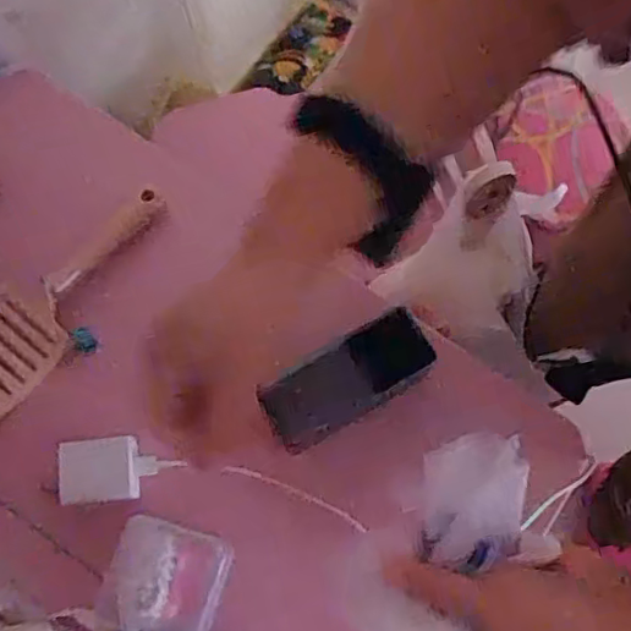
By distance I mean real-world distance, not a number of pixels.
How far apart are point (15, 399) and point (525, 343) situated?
1.683 feet

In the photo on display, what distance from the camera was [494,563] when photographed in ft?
1.29

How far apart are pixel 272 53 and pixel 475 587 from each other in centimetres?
118.1

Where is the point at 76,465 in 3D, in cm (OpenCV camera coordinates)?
(-17.2, 10.9, 52.7)

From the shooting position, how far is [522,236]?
0.80 meters

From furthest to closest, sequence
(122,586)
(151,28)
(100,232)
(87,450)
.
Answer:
(151,28)
(100,232)
(87,450)
(122,586)

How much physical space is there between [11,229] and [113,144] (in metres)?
0.11

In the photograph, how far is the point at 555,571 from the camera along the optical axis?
377mm

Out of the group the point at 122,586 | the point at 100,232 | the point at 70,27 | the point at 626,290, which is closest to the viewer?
the point at 122,586

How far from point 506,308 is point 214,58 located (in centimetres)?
85.8

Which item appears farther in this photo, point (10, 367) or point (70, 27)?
point (70, 27)

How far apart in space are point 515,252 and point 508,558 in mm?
469

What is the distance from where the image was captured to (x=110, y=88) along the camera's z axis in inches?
51.22

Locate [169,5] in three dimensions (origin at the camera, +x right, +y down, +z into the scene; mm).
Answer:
(-245, -521, 1268)

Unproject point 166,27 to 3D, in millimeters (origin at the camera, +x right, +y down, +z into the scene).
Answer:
(-256, -497, 1300)

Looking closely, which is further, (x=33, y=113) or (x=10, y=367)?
(x=33, y=113)

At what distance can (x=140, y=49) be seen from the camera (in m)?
1.30

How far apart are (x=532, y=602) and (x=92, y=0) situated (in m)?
1.11

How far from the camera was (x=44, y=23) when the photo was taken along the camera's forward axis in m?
1.12

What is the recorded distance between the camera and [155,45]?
4.330 ft

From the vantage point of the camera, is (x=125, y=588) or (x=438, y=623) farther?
(x=125, y=588)

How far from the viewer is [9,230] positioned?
606 mm

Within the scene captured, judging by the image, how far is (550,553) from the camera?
38.3cm
